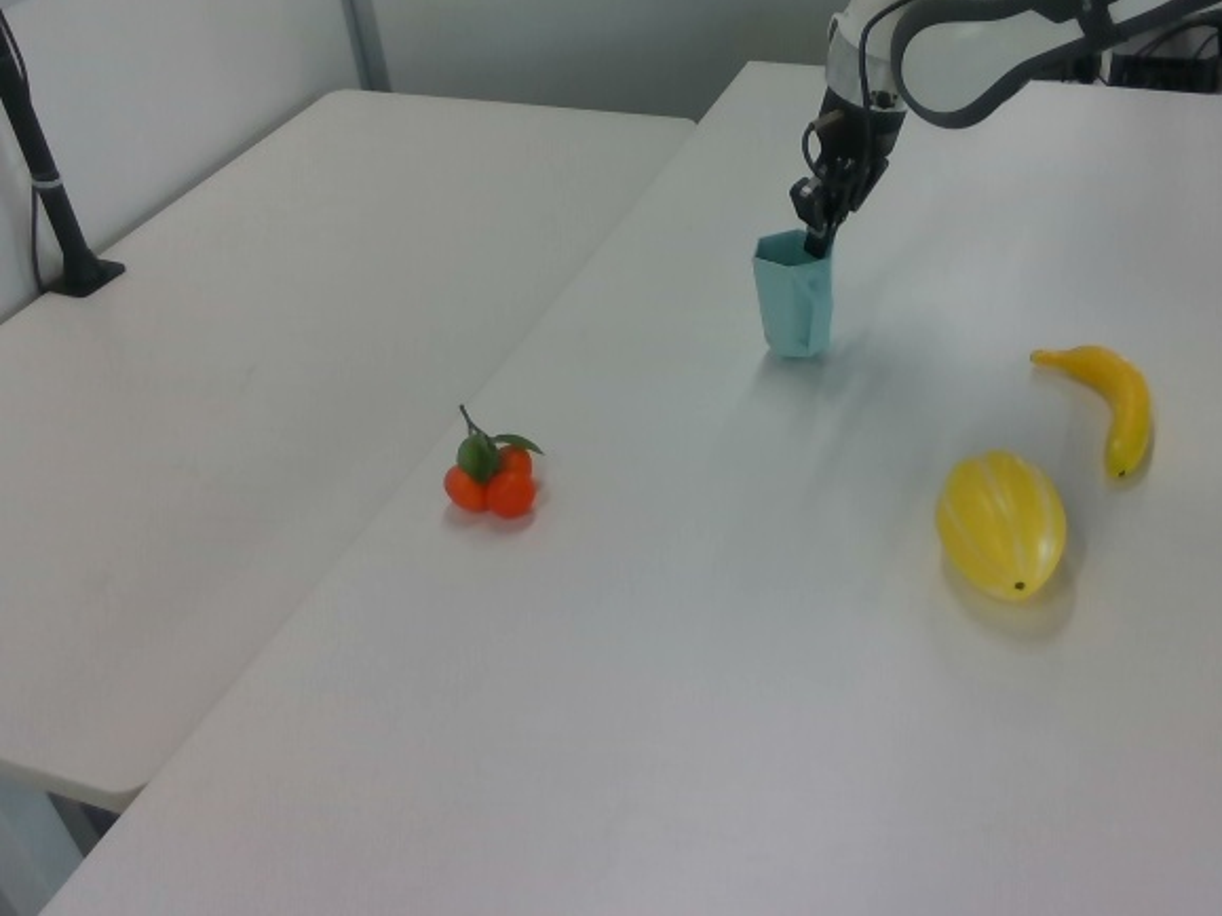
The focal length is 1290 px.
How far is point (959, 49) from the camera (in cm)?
93.9
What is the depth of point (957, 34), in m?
0.938
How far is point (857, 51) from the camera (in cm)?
107.7
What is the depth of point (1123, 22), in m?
0.889
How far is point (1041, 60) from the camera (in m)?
0.925
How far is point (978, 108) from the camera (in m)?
0.965
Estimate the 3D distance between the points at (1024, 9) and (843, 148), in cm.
25.4
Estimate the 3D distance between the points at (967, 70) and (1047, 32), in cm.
6.2
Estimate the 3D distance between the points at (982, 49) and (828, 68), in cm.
20.8
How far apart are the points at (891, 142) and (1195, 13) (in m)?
0.312
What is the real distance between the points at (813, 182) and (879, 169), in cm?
9.8
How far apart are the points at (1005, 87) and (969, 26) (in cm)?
5.2
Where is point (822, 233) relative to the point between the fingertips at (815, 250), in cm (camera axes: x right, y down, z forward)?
0.3, -1.2, -3.0
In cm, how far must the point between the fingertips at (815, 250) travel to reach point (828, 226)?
4.6
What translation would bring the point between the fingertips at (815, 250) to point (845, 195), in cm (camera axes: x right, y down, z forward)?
2.0, -4.2, -6.9
